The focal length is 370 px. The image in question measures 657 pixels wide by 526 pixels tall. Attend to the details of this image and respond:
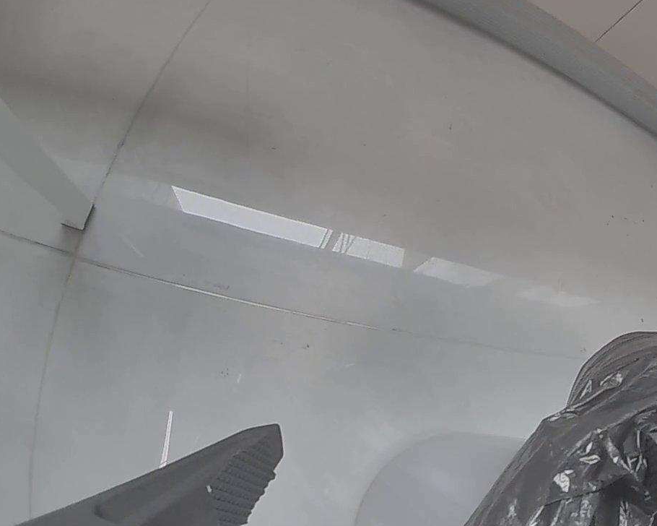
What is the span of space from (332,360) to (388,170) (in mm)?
197

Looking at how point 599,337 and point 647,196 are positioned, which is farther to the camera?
point 647,196

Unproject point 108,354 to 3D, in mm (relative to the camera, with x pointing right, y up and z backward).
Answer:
(-183, -73, -299)

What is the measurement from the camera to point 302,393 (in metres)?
0.32

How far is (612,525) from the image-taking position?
62mm

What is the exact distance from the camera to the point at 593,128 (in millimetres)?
468

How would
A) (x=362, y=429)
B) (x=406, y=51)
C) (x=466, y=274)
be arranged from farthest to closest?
(x=406, y=51)
(x=466, y=274)
(x=362, y=429)

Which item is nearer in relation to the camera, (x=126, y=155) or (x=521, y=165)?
(x=126, y=155)

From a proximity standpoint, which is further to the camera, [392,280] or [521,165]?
[521,165]

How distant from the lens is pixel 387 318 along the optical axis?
1.123ft

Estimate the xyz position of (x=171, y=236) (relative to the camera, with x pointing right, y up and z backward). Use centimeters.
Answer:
(-13.8, 2.2, -33.0)

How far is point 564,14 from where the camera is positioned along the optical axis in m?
0.35

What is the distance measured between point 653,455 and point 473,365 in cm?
29.4

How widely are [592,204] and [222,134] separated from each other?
18.53 inches

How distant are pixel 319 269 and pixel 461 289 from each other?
0.14 metres

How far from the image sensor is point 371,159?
0.38 m

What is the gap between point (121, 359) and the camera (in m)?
0.30

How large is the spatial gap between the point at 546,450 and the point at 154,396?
302 millimetres

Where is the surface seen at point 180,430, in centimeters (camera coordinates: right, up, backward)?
(-12.4, -13.1, -29.3)

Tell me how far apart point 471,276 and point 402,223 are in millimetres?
91

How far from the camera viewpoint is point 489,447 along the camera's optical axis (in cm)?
32.3

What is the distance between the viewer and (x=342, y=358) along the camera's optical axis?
0.33 metres

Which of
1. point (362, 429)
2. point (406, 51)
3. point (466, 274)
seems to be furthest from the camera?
point (406, 51)
